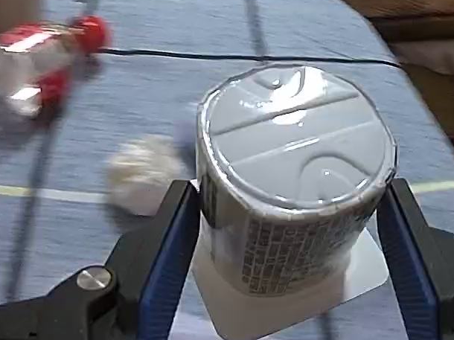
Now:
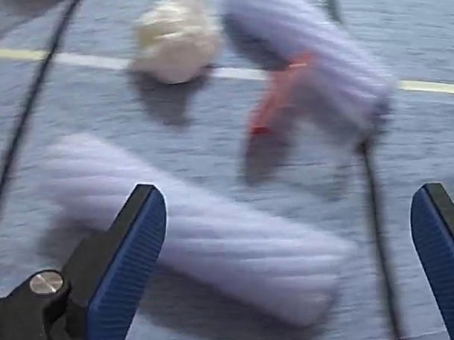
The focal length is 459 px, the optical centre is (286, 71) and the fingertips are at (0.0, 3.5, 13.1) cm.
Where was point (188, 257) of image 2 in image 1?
out of view
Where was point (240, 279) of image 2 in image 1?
out of view
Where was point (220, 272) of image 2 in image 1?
out of view
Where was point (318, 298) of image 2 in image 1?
out of view
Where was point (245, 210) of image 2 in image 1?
[212, 327]
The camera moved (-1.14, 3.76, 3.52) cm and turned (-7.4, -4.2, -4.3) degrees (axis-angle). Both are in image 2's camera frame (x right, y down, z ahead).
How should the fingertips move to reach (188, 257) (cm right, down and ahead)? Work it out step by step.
Same point in image 1: out of view, so can't triangulate
Estimated depth ≈ 14.6 cm
Right of the camera ≈ -3.3 cm
Down from the camera ≈ 6.4 cm
From the fingertips = (right, down, depth) − fingertips = (-3.3, 6.4, 14.6) − (0.0, 3.5, 13.1) = (-3.3, 2.9, 1.5) cm
Between the fingers? no
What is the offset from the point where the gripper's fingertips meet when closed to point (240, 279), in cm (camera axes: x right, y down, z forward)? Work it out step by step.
Same point in image 1: out of view, so can't triangulate
Estimated depth ≈ 14.4 cm
Right of the camera ≈ -1.5 cm
Down from the camera ≈ 7.0 cm
From the fingertips = (right, down, depth) − fingertips = (-1.5, 7.0, 14.4) − (0.0, 3.5, 13.1) = (-1.5, 3.5, 1.3) cm
Between the fingers? no
